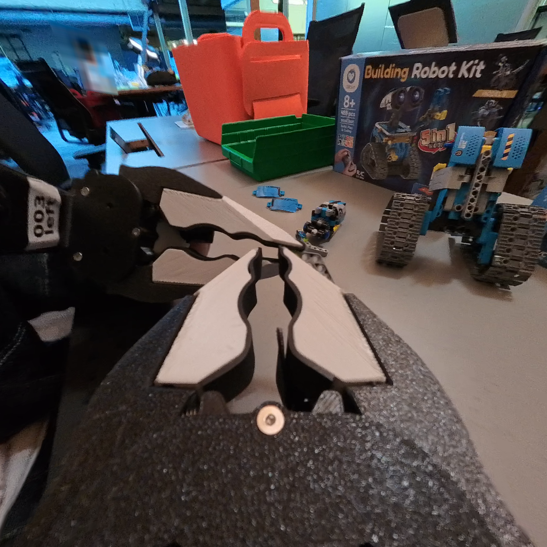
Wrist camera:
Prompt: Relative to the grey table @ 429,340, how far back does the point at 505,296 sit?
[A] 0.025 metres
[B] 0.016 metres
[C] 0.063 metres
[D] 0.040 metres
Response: [D]

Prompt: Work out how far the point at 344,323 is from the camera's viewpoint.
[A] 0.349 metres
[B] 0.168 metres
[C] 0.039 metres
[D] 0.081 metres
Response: [D]

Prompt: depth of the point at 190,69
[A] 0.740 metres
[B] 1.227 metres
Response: [A]

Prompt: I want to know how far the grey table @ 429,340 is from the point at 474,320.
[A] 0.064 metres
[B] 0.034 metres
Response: [A]

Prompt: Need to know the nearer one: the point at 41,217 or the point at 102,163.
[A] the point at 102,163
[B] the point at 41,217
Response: [B]

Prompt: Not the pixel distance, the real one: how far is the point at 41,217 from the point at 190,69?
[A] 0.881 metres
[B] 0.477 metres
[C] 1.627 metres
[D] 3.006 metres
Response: [A]

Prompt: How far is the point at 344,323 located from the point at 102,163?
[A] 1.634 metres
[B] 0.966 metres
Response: [A]

